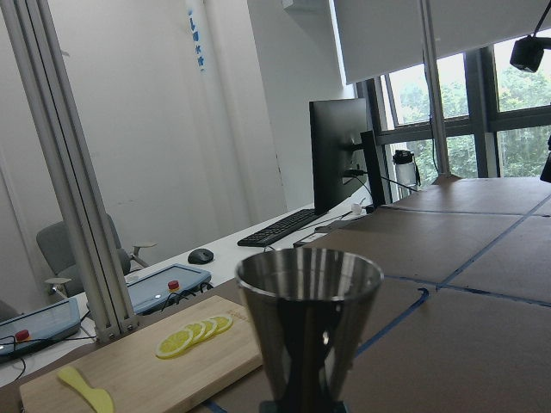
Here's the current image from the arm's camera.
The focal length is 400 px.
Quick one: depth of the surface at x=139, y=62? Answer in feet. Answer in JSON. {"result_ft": 8.8}
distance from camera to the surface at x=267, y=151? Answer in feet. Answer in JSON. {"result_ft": 8.5}
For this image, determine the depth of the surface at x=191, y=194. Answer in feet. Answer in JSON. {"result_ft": 9.7}
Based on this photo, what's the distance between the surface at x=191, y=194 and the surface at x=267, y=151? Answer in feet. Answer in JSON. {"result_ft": 2.4}
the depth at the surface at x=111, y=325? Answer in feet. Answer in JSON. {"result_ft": 2.2}
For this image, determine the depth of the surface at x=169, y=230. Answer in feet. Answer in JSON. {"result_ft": 9.3}
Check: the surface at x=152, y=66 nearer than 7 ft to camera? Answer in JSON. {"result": false}
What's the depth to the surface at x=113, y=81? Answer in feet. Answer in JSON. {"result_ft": 8.4}
